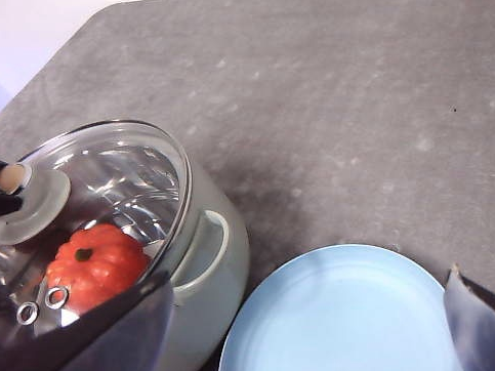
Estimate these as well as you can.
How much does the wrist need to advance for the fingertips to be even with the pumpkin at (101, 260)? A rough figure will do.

23 cm

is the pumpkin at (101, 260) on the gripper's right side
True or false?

false

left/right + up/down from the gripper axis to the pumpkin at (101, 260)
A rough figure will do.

left: 17 cm / down: 12 cm

